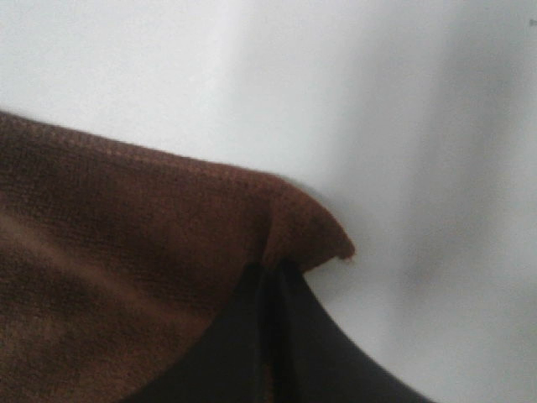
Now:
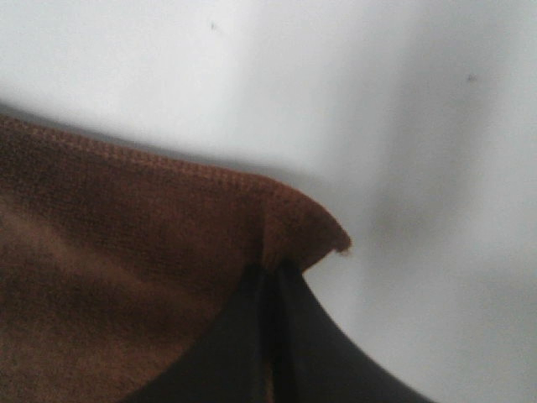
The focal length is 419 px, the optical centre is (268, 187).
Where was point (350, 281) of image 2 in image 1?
[388, 263]
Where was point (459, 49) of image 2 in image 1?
out of view
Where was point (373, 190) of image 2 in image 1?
[417, 159]
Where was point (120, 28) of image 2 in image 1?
out of view
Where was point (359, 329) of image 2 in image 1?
[398, 317]
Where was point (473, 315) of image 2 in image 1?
[529, 302]
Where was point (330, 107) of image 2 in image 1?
[368, 62]
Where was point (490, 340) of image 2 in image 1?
out of view
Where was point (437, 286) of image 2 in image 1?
[488, 269]
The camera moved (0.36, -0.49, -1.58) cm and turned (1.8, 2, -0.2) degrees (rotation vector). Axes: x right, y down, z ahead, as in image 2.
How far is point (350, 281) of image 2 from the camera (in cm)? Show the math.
In image 1: (388, 263)
Lens distortion: small
Without the rotation = (388, 263) rotated by (-1.8, -2, 0.2) degrees = (373, 276)
Disparity in x = 373 - 350 = 23 px
Pixels from centre = 373 - 268 = 105 px
Depth = (focal length * move right - pixels from centre * move ahead) / disparity = (419 * 0.36 - 105 * (-1.58)) / 23 = (150.84 - (-165.9)) / 23 = 316.74 / 23 = 13.8 cm
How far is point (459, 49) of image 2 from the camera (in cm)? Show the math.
In image 1: out of view, so can't triangulate
Depth by eye ≈ 12.9 cm
